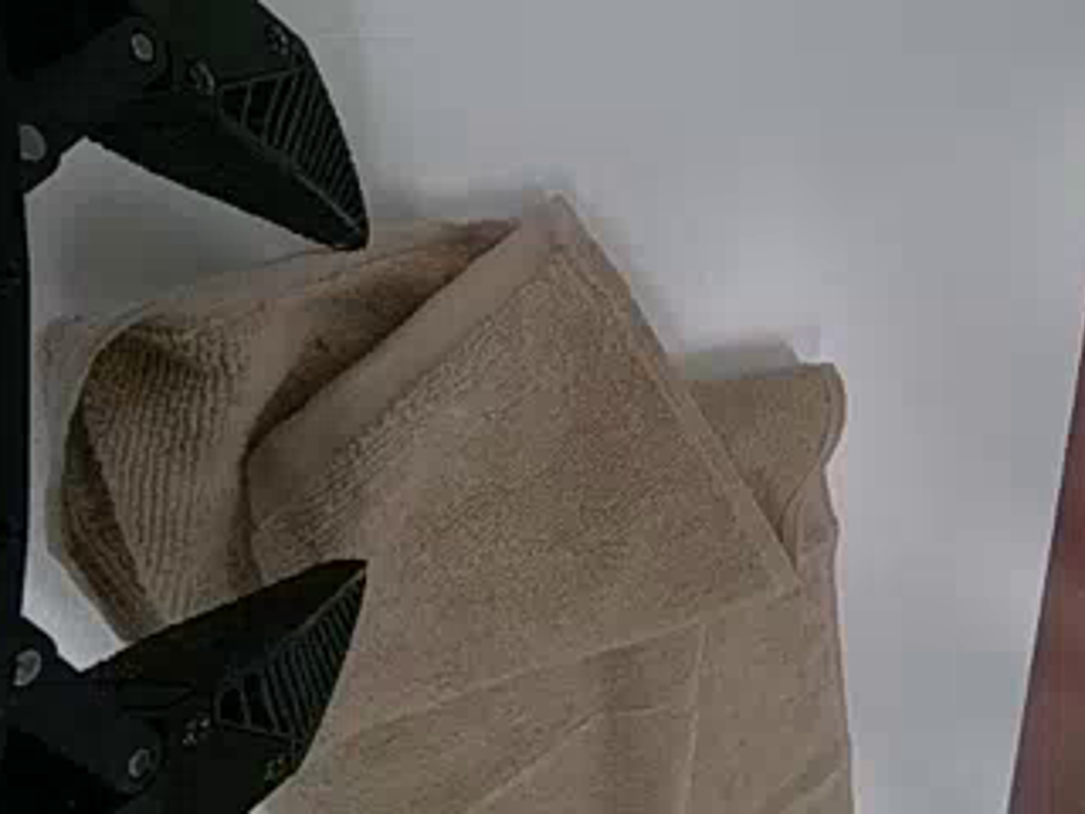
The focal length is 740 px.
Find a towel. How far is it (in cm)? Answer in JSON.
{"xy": [408, 405], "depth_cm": 21.8}
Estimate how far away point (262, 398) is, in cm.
20.4
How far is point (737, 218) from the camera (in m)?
0.28
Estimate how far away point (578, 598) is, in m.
0.28
